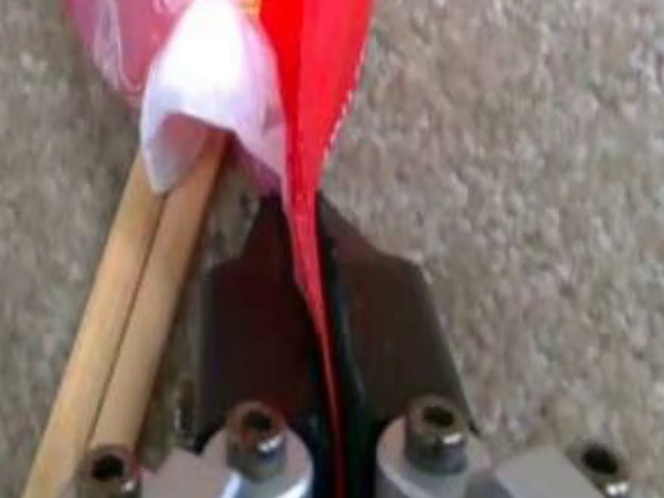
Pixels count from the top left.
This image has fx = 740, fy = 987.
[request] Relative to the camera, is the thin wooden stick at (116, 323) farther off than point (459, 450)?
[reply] yes
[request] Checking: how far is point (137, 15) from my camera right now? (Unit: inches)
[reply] 5.7 inches
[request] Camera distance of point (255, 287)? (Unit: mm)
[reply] 122 millimeters
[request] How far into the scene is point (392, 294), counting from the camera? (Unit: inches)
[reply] 4.8 inches
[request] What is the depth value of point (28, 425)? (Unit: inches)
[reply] 6.0 inches
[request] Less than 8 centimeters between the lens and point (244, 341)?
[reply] no
